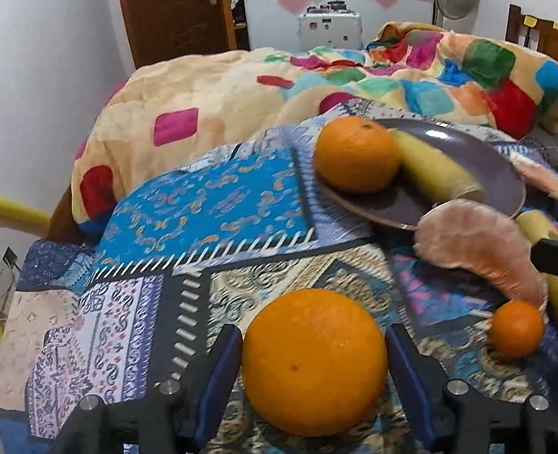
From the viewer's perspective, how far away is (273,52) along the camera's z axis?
85.7cm

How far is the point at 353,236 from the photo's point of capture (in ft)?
0.672

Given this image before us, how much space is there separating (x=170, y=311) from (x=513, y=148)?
0.410m

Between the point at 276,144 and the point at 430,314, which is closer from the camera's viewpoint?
the point at 430,314

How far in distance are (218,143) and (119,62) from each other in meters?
2.443

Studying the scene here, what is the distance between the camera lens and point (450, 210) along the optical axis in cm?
15.1

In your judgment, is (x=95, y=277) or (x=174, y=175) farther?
(x=174, y=175)

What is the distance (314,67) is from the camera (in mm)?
816

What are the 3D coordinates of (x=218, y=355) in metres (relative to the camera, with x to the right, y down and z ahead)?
(-0.021, 0.042, 0.090)

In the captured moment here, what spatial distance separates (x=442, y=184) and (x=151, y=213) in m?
0.255

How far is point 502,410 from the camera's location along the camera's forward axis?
0.168 feet

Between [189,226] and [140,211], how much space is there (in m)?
0.074

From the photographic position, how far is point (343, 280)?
18.0 cm

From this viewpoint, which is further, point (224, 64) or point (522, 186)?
point (224, 64)

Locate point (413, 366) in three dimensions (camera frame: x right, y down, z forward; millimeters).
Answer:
(42, 44, 78)

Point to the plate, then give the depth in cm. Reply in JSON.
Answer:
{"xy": [495, 172], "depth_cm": 22.0}

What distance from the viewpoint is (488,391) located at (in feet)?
0.343

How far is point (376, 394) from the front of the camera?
9.0cm
